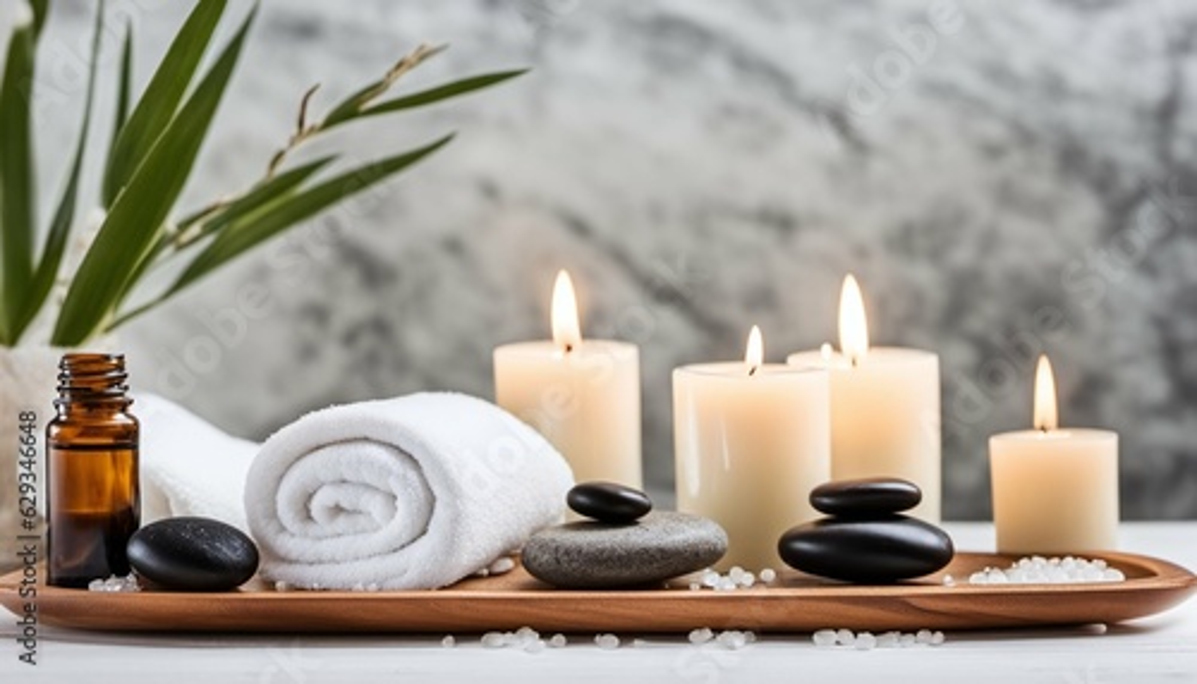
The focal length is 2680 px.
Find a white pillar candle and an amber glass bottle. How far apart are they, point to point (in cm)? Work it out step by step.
White pillar candle: pixel (750, 448), depth: about 105.8 cm
Amber glass bottle: pixel (92, 472), depth: about 101.8 cm
Gap across the image: about 25.2 cm
Depth gap = 105.8 - 101.8 = 4.0 cm
Distance = sqrt(gap across the image^2 + depth gap^2) = sqrt(25.2^2 + 4.0^2) = 25.5 cm
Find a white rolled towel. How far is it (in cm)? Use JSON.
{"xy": [400, 493], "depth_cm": 99.5}
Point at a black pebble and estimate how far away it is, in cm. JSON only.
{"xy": [867, 548], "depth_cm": 99.4}
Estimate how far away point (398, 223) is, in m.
1.312
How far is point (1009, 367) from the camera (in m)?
1.300
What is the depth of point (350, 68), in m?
1.309
